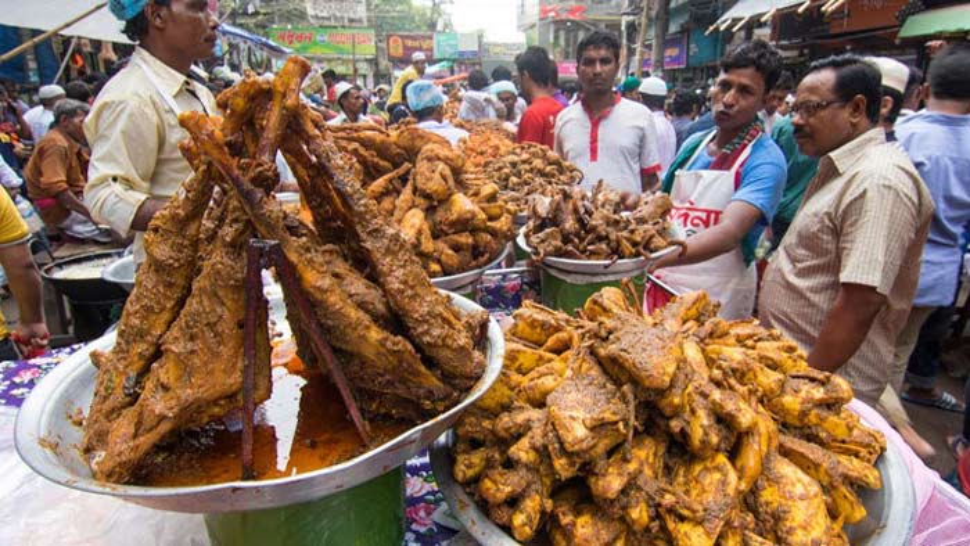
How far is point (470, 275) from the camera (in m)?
2.410
